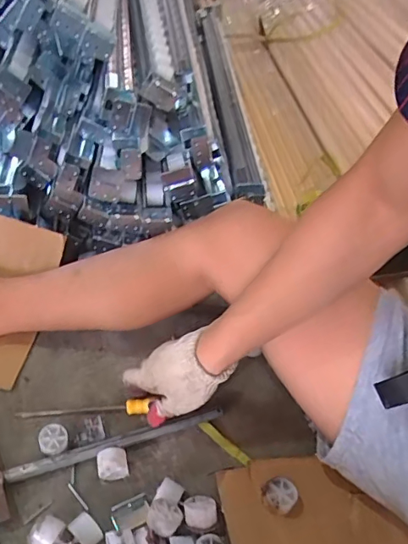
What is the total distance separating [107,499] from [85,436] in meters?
0.08

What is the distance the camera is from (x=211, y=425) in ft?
2.02

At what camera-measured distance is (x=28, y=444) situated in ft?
1.82

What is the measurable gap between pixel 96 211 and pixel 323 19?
1182mm

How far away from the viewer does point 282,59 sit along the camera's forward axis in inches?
58.54

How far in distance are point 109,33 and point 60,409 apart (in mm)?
514

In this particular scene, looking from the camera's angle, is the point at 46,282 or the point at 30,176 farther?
the point at 30,176

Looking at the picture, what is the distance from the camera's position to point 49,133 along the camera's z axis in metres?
0.69

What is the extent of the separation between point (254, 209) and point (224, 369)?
21.3cm

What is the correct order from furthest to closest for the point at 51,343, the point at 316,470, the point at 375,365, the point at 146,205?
the point at 146,205, the point at 51,343, the point at 316,470, the point at 375,365

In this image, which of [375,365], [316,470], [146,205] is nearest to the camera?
[375,365]

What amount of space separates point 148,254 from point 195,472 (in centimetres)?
27.5

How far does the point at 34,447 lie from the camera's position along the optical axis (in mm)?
556

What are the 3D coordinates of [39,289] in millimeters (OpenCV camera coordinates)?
(-221, 25, 621)

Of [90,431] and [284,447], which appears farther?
[284,447]

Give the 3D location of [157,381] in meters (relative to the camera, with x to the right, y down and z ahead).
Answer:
(-0.056, 0.129, 0.549)

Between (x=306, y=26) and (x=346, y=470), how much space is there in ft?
4.56

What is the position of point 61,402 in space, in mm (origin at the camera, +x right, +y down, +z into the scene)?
(-188, 172, 602)

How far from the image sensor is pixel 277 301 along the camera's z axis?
49.5 cm

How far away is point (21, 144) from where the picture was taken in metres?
0.68

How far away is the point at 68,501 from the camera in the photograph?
1.703 feet

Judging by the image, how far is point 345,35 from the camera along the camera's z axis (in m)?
1.57

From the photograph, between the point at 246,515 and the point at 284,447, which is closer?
the point at 246,515
